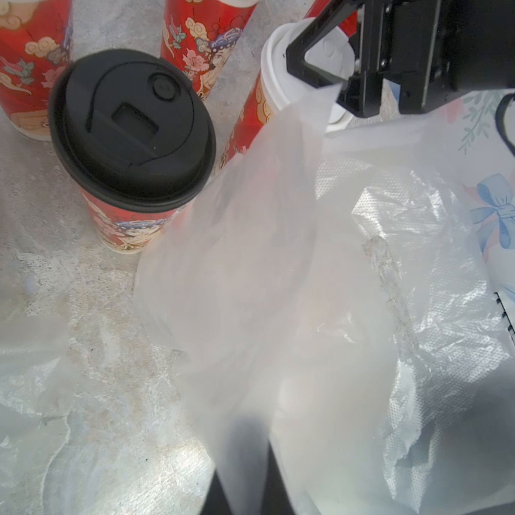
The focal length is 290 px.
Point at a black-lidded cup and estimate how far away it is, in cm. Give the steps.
Pixel: (130, 122)
Opposite edges: (70, 175), (204, 106)
Span in the image = √((204 - 70)² + (175 - 106)²) = 151 px
True span ≈ 8.0 cm
Depth = focal length · true span / span in the image = 290 · 8.0 / 151 = 15.4 cm
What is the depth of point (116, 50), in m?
0.151
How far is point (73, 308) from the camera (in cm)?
27.5
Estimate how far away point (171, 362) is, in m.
0.305
